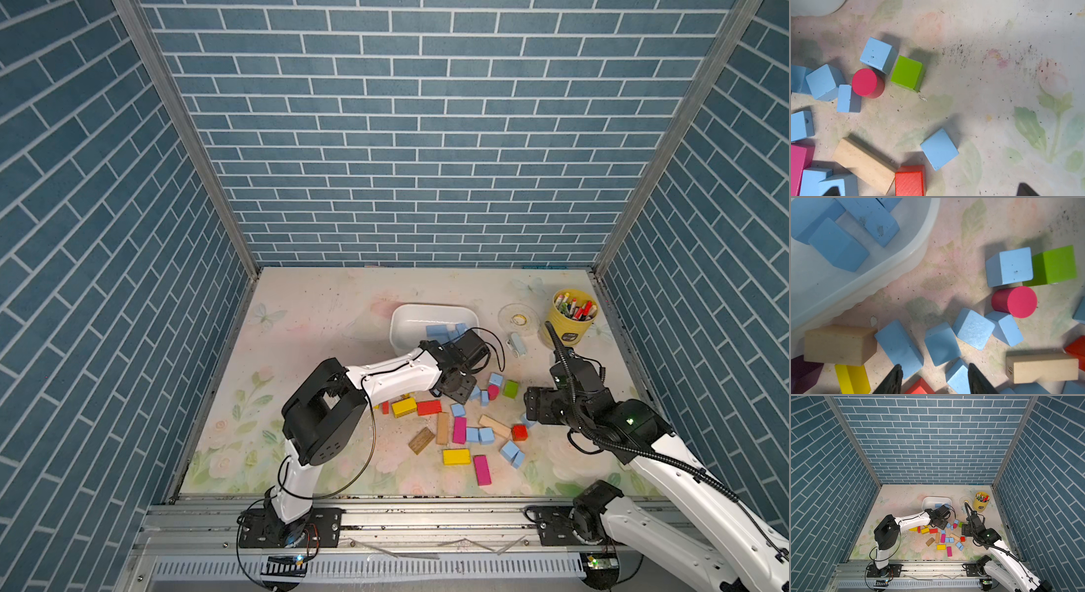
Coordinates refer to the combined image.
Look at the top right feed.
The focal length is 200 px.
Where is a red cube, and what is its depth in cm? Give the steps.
Location: (909, 184)
Edges: (895, 185), (925, 184)
Apparent span = sqrt((925 - 895)^2 + (185 - 184)^2) = 30 px
Actual span ≈ 3.2 cm
Depth = focal length * actual span / apparent span = 200 * 3.2 / 30 = 21.3 cm
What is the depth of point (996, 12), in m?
0.26
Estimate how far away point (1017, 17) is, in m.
0.26
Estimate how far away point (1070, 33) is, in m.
0.25
